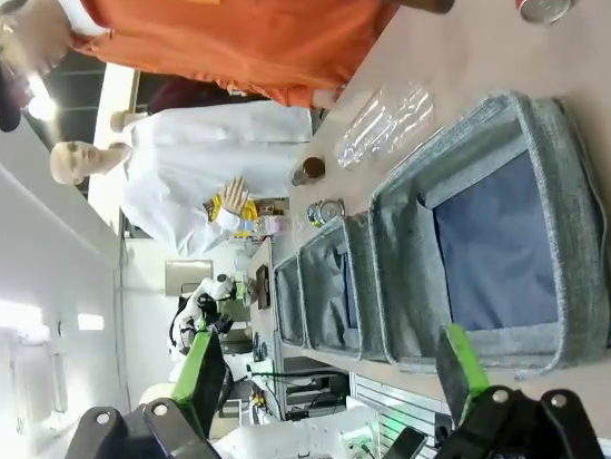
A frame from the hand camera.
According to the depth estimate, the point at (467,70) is 43 centimetres from the camera.
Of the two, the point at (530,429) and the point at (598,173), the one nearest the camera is the point at (530,429).
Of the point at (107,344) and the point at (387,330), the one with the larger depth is the point at (107,344).
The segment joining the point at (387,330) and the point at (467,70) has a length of 33 centimetres.
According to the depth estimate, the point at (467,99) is 43 centimetres from the camera.
